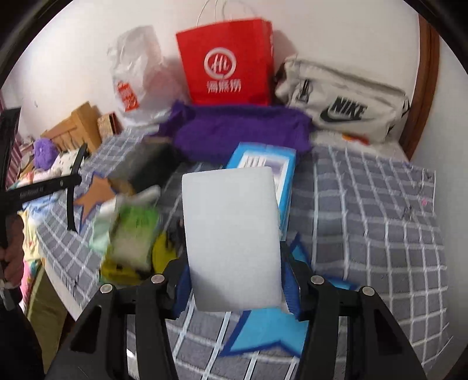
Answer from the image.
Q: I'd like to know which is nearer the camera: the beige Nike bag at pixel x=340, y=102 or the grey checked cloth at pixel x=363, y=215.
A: the grey checked cloth
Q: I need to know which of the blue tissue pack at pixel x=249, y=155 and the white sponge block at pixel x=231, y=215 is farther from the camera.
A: the blue tissue pack
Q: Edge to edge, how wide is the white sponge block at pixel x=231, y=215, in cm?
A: 5.3 cm
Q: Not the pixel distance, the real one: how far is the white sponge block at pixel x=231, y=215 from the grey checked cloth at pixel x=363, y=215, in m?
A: 0.229 m
